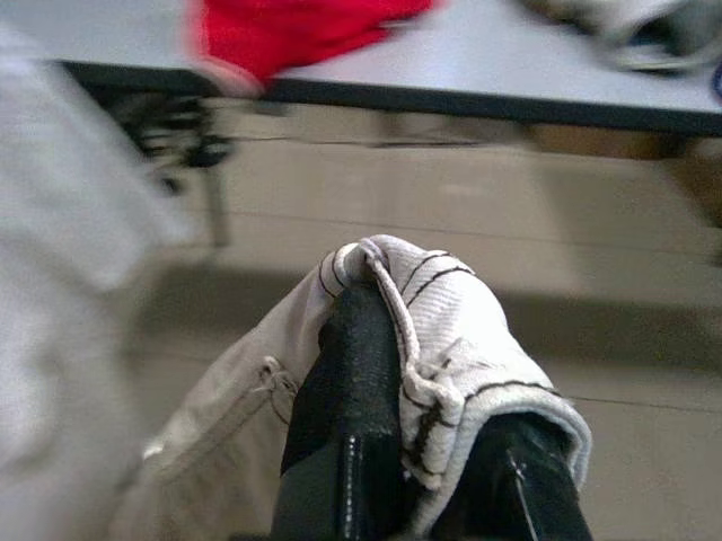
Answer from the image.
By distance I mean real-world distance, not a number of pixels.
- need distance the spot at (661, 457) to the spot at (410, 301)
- ~1006 millimeters
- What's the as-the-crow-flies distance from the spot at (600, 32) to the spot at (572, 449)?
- ~480 millimeters
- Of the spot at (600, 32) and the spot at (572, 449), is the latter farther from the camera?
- no
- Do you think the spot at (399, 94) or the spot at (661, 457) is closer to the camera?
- the spot at (399, 94)
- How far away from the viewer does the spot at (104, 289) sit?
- ~398 millimeters
